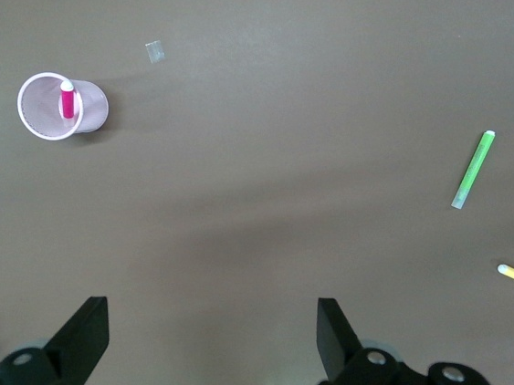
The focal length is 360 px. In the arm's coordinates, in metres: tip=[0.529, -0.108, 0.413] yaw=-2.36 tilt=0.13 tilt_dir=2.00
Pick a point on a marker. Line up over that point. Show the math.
Marker: at (67, 100)
Going straight down, the gripper lands at: (241, 155)
Gap right in the image: about -0.235 m
Gap up in the image: about 0.092 m
Image right, in the arm's axes = (cos(yaw), sin(yaw)) = (cos(-2.36), sin(-2.36)) = (-0.710, -0.704)
Image up, in the arm's axes = (-sin(yaw), cos(yaw)) = (0.704, -0.710)
Move = gap right * image right + gap up * image up = -0.235 * (-0.710, -0.704) + 0.092 * (0.704, -0.710) = (0.232, 0.100) m
Goal = tip + move = (0.529, -0.108) + (0.232, 0.100) = (0.761, -0.008) m
Length of the move = sqrt(0.232^2 + 0.100^2) = 0.253 m
Already lined up (within 0.02 m)? 0.253 >= 0.02, so no
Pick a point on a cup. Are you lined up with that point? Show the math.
Cup: at (95, 109)
Going straight down, the gripper lands at: (241, 155)
Gap right in the image: about -0.212 m
Gap up in the image: about 0.080 m
Image right, in the arm's axes = (cos(yaw), sin(yaw)) = (cos(-2.36), sin(-2.36)) = (-0.710, -0.704)
Image up, in the arm's axes = (-sin(yaw), cos(yaw)) = (0.704, -0.710)
Move = gap right * image right + gap up * image up = -0.212 * (-0.710, -0.704) + 0.080 * (0.704, -0.710) = (0.207, 0.092) m
Goal = tip + move = (0.529, -0.108) + (0.207, 0.092) = (0.736, -0.016) m
Length of the move = sqrt(0.207^2 + 0.092^2) = 0.227 m
Lined up (within 0.02 m)? 0.227 >= 0.02, so no
